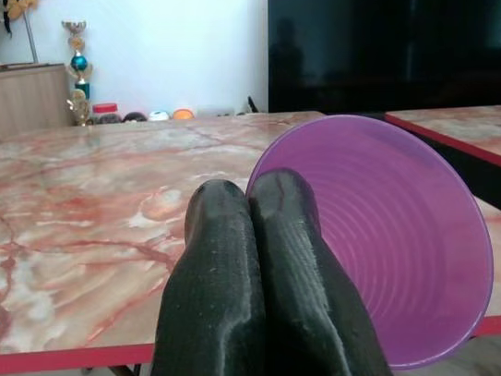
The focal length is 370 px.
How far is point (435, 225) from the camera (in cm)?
12.6
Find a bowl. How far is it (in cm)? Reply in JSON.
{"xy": [402, 244], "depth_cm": 13.5}
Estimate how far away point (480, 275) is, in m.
0.107
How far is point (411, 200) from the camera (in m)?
0.133
